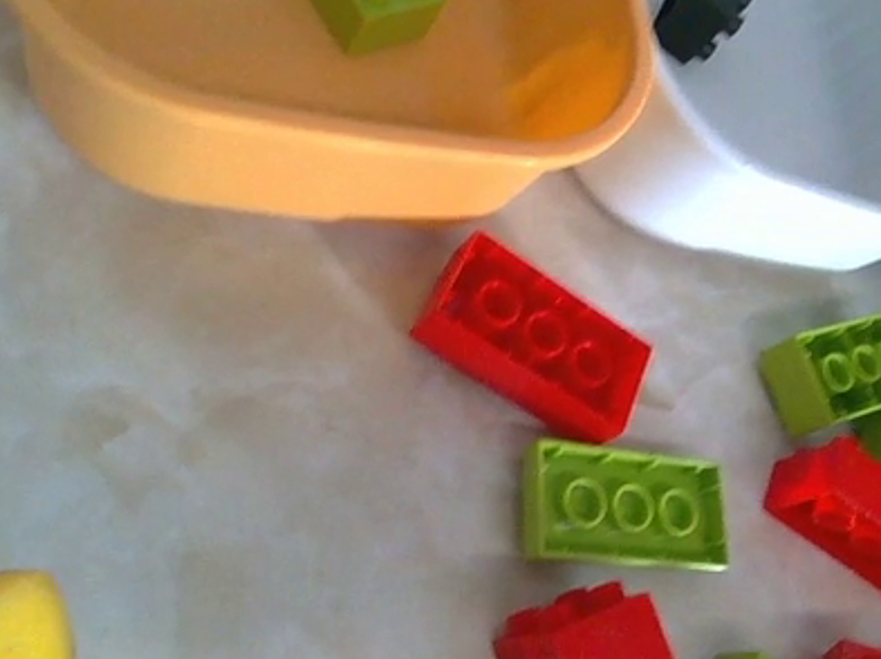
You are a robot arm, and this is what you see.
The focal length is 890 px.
**Question:** Tell me the sideways distance I'd have to cover to line up with the single black brick. (Unit: centimeters) Answer in JSON. Count right as positive.
**Answer:** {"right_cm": 7.2}

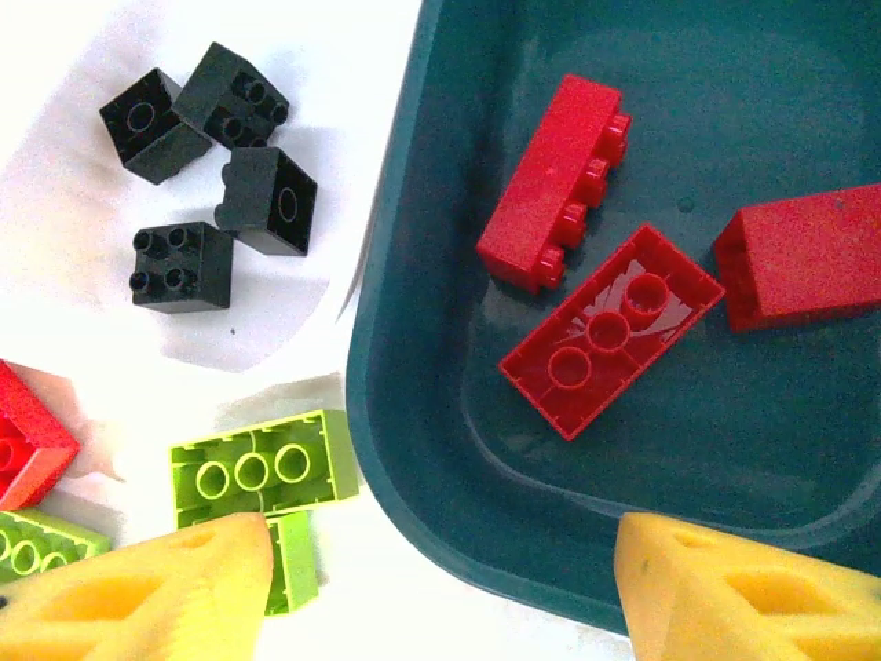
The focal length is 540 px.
**Question:** Tell me the sideways distance I'd have to cover to line up with the teal bin at pixel (399, 344). (Unit: centimeters) Answer in JSON. Count right as positive.
**Answer:** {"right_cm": -1.2}

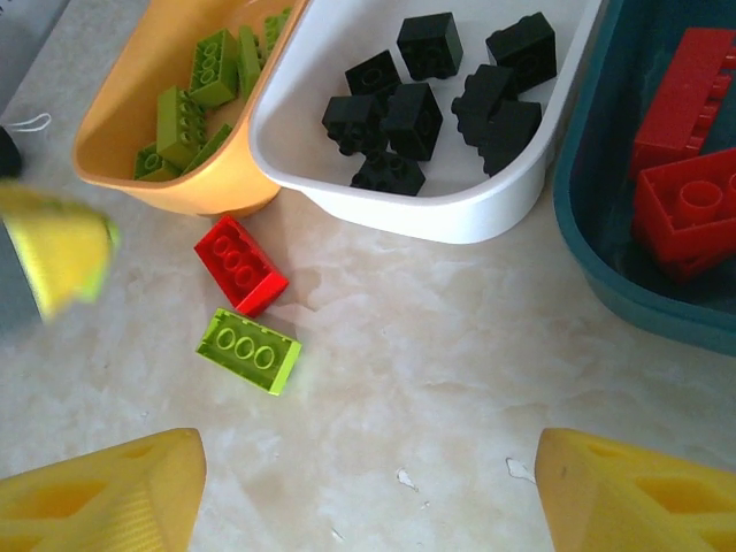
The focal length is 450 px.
**Question:** Tell me the sideways distance I'd have to cover to line up with the loose lime lego at pixel (248, 351). (Unit: centimeters) Answer in JSON. Use signs: + is right.
**Answer:** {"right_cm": -6.9}

